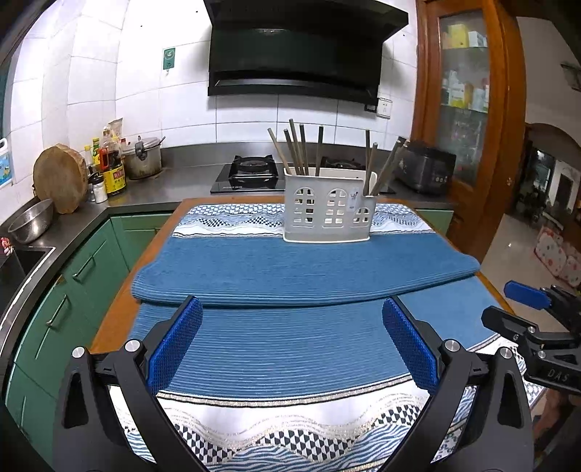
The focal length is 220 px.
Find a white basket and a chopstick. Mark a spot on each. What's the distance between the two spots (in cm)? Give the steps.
White basket: at (327, 207), depth ≈ 42.5 cm
Chopstick: at (281, 154), depth ≈ 41.9 cm
Gap across the image ≈ 13.7 cm
Depth gap = 42.5 - 41.9 = 0.6 cm
Straight-line distance = sqrt(gap across the image^2 + depth gap^2) = sqrt(13.7^2 + 0.6^2) = 13.7 cm
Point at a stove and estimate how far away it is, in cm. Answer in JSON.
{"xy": [247, 174], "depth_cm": 90.1}
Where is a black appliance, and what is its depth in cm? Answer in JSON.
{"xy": [319, 48], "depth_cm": 81.6}
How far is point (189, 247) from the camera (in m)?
0.424
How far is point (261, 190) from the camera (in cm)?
78.5
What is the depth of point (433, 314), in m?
0.303
